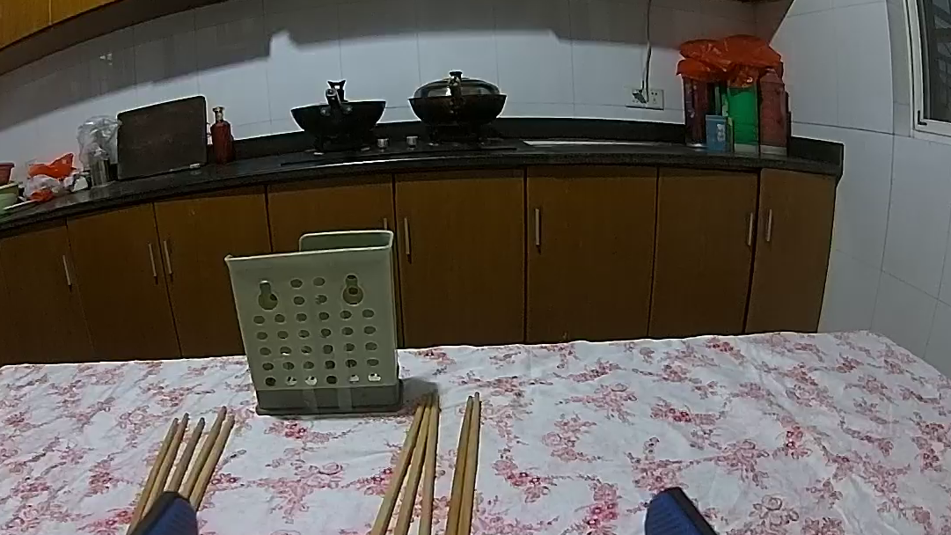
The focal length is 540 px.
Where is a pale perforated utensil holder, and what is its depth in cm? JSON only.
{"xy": [318, 311], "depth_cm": 42.9}
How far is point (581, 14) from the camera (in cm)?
178.1
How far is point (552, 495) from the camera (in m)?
0.349
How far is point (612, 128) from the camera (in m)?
1.942
